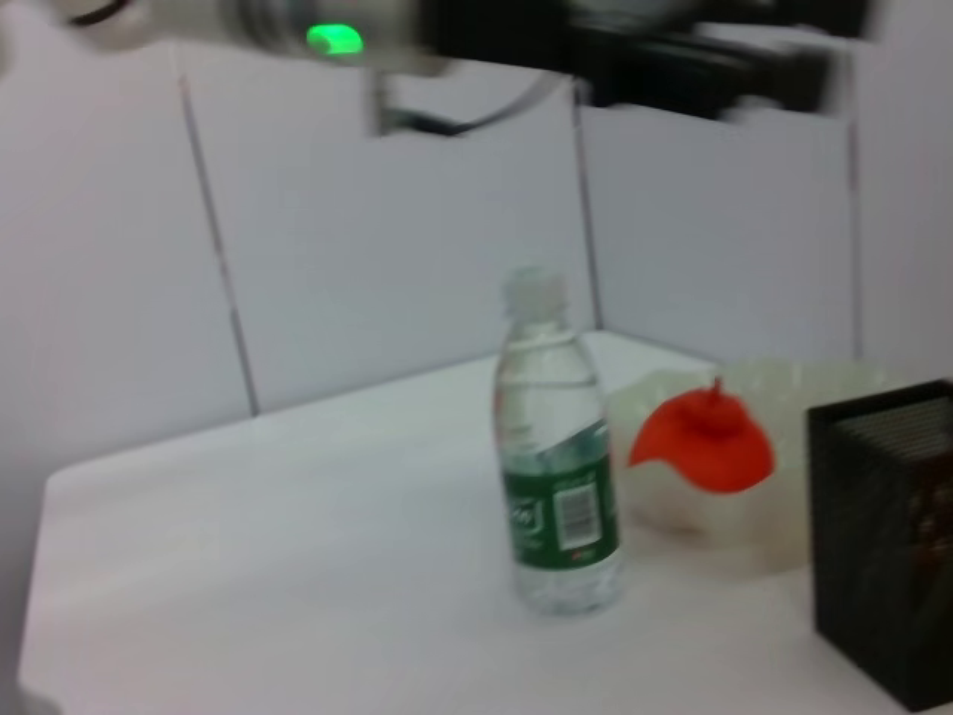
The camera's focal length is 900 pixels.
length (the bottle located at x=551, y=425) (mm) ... 179
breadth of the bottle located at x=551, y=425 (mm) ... 57
